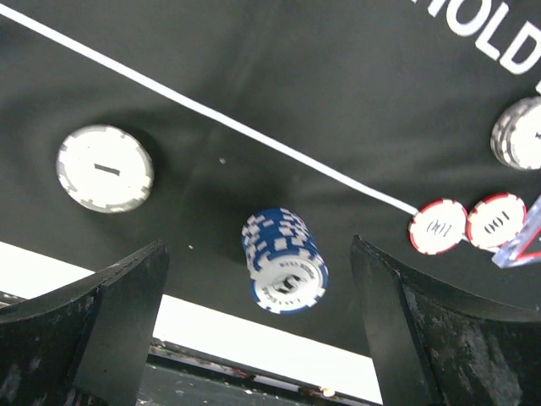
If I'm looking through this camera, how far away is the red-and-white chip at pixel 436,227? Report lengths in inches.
About 8.5 in from the camera.
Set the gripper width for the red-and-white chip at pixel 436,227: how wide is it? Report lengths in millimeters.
That'd be about 40 mm.
